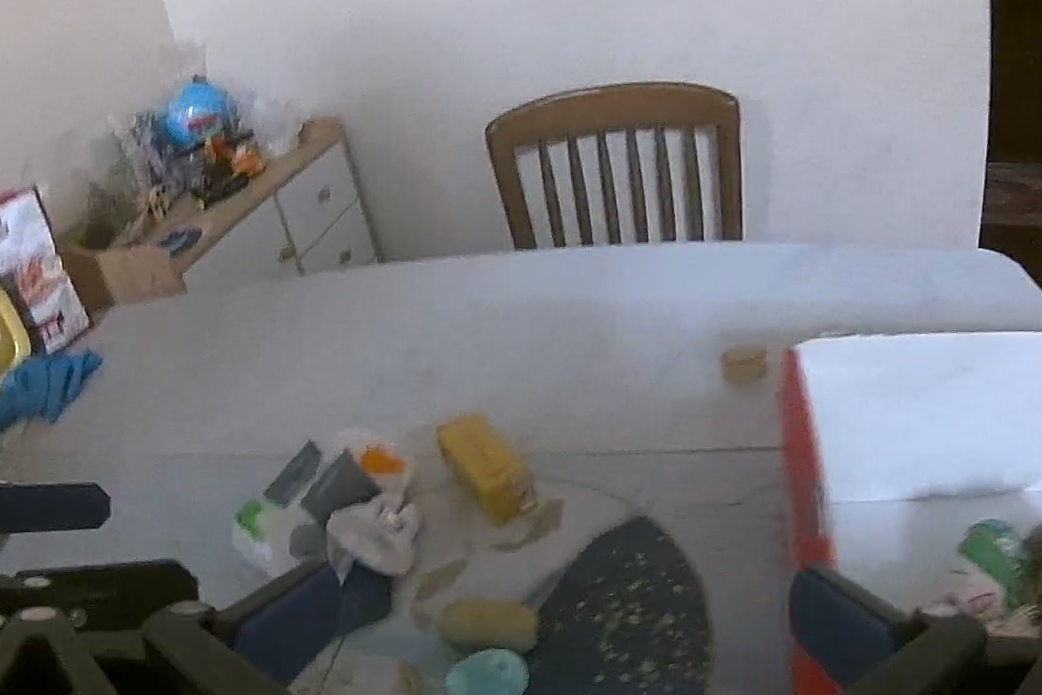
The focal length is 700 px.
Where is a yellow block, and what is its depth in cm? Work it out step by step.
Location: (473, 449)
Edge pixels: (463, 484), (510, 448)
Apparent size = sqrt((510 - 463)^2 + (484 - 448)^2) = 59 px
Real size ≈ 3.5 cm
Depth = focal length * real size / apparent size = 700 * 3.5 / 59 = 41.5 cm
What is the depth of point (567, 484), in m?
0.431
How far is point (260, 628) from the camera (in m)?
0.095
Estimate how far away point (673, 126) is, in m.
1.171
